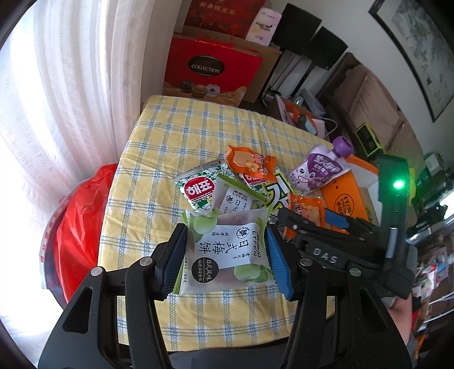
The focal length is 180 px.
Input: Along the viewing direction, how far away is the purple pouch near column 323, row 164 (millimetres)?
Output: 232 millimetres
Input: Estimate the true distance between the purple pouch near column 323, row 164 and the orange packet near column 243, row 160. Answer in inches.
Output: 4.8 inches
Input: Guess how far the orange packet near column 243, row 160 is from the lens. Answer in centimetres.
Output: 24.7 centimetres
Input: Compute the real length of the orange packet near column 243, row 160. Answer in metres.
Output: 0.075 metres
